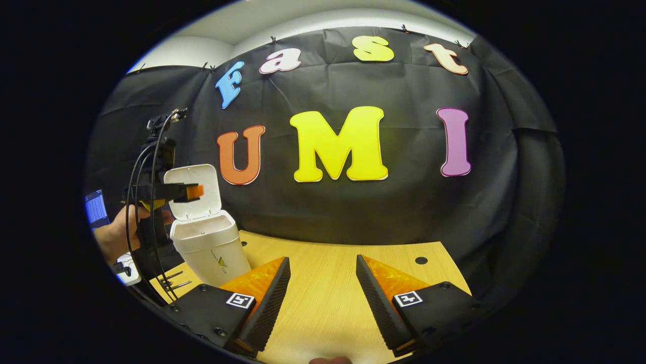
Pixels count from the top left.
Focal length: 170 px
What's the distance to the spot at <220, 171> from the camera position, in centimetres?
The depth is 75.6 cm.
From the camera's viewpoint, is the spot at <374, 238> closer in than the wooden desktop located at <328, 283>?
Nope.
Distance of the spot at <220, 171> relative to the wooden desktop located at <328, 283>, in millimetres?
It's about 810 mm.
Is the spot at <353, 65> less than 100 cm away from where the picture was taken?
Yep.
